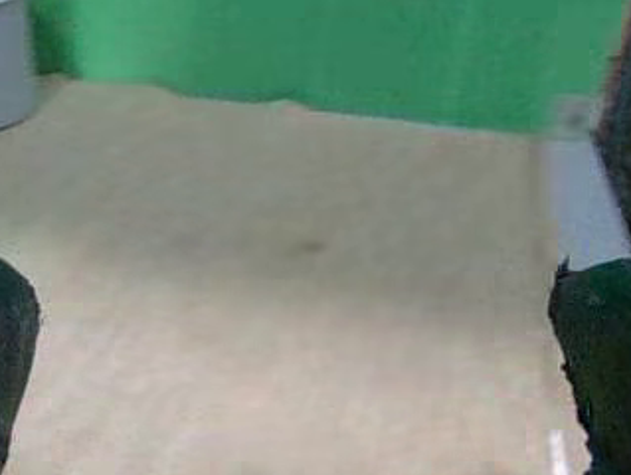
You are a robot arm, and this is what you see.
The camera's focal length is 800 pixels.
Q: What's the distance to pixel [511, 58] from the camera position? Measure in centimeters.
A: 49.8 cm.
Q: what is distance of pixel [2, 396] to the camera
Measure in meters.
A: 0.087 m.
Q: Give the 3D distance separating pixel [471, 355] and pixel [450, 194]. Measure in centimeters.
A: 13.7 cm.
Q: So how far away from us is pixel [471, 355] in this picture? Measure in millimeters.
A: 344 mm.
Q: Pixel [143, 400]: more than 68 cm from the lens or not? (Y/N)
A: N.
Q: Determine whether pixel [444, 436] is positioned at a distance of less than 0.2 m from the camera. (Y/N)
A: N.
